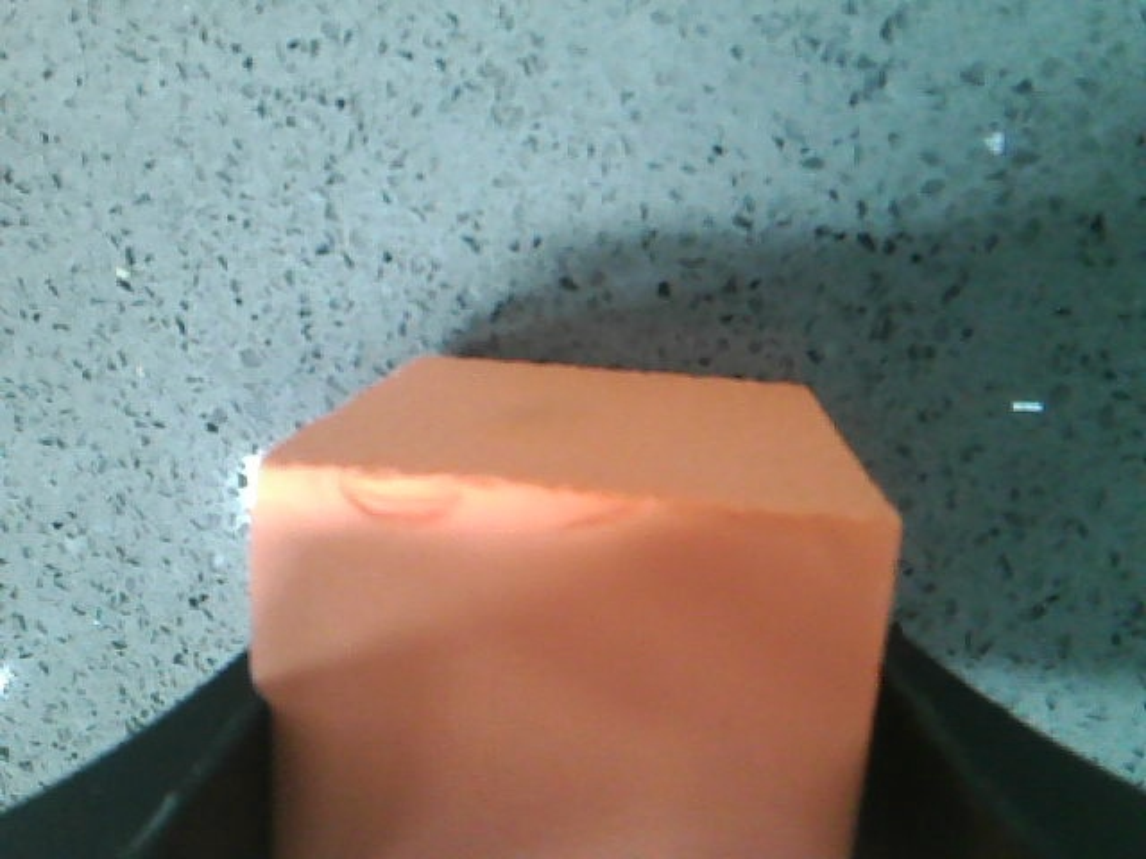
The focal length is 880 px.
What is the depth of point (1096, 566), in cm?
13.3
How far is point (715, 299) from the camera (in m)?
0.13
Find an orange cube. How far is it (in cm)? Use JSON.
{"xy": [570, 618], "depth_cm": 8.1}
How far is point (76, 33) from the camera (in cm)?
14.2
